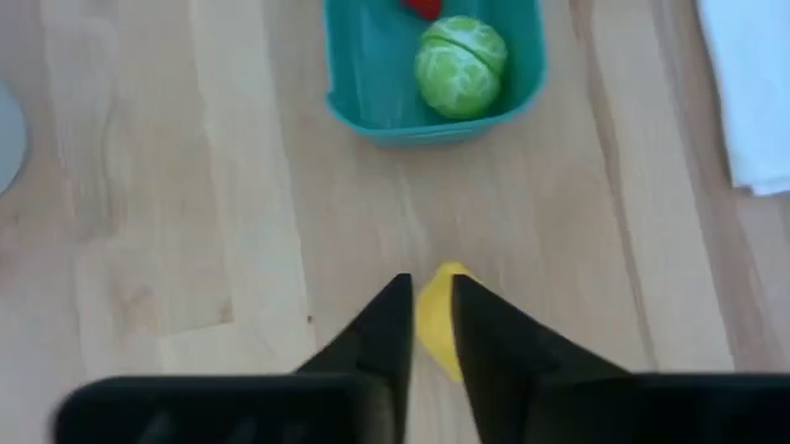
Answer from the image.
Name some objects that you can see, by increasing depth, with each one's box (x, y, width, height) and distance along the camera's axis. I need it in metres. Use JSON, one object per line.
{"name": "green toy cabbage", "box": [415, 16, 92, 104], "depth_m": 0.201}
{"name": "white cloth", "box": [699, 0, 91, 195], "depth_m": 0.232}
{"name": "teal plastic container", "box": [325, 0, 222, 146], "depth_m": 0.244}

